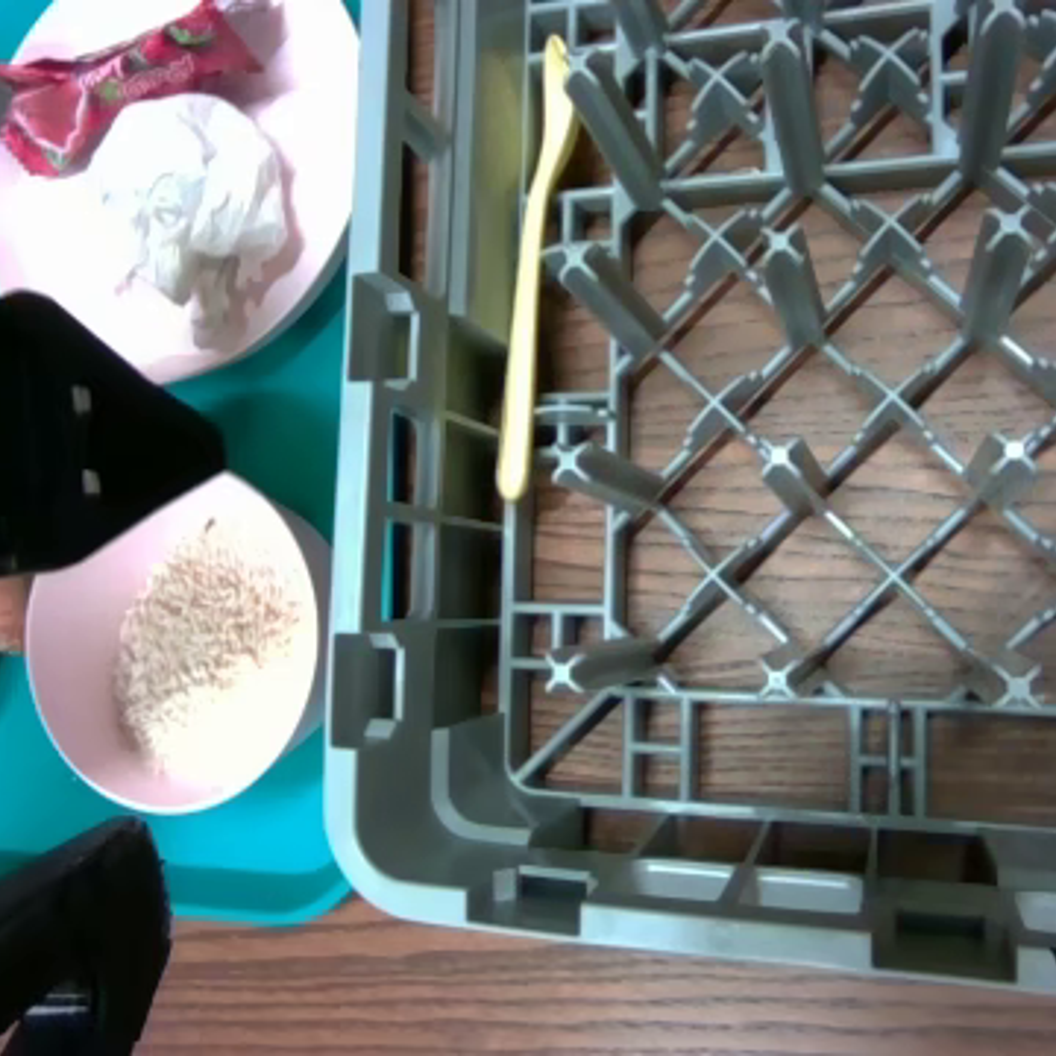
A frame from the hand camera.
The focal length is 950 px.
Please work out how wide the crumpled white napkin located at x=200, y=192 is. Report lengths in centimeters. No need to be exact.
8
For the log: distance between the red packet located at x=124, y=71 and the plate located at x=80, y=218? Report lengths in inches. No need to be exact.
3
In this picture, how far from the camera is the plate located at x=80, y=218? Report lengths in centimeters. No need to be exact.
39
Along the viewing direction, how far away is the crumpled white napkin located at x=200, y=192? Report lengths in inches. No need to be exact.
14
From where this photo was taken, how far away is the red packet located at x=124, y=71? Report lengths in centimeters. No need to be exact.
35
